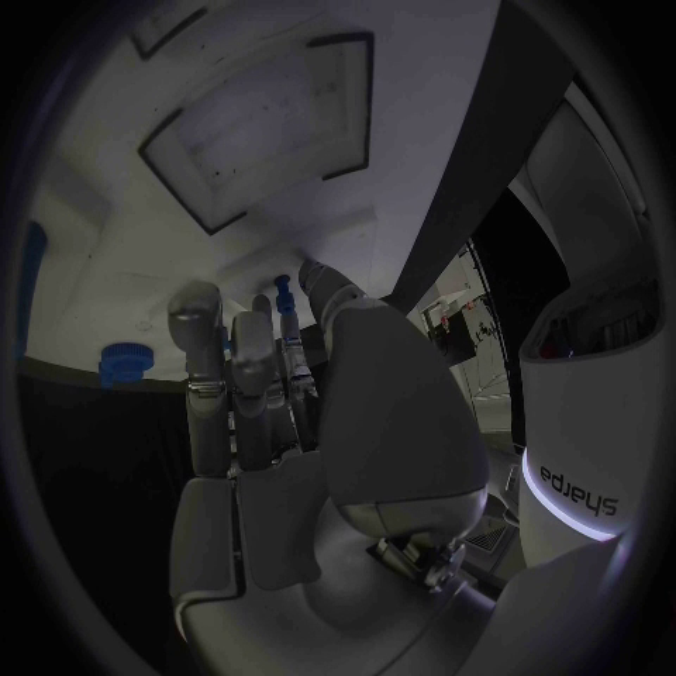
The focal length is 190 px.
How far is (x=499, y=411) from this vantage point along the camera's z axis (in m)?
2.893

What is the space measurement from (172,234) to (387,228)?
140mm

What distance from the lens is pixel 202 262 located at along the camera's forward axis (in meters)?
0.094

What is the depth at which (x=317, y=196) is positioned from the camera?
0.088 metres

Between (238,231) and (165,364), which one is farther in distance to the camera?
(165,364)

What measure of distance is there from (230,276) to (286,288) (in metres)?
0.040

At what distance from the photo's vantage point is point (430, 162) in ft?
0.279

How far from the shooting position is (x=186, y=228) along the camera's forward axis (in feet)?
0.231

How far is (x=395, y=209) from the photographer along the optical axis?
0.115 meters

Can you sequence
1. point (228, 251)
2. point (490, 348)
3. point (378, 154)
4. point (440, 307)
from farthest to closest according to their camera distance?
point (490, 348), point (440, 307), point (228, 251), point (378, 154)

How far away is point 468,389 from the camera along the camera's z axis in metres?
3.560

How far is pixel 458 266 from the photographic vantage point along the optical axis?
4.996 ft

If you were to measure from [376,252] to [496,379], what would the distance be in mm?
4309

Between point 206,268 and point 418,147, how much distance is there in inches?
5.29

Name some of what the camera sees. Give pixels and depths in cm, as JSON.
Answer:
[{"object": "small blue peg", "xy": [286, 300], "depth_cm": 13.0}]

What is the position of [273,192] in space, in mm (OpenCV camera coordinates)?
(-22, -44, 61)

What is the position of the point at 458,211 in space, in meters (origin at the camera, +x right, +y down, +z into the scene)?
(0.115, -0.093, 0.137)

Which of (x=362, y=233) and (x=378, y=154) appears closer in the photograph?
(x=378, y=154)
